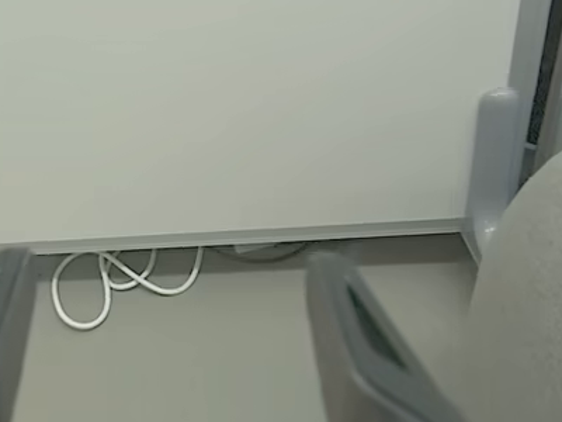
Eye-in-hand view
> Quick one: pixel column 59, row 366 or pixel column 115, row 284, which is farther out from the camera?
Pixel column 115, row 284
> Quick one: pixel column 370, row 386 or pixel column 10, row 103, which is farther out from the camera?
Pixel column 10, row 103
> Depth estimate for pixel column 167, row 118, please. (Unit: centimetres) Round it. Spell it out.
Seventy-four centimetres
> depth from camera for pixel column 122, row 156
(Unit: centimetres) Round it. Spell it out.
Seventy-seven centimetres
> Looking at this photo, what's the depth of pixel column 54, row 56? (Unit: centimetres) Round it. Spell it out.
Seventy centimetres
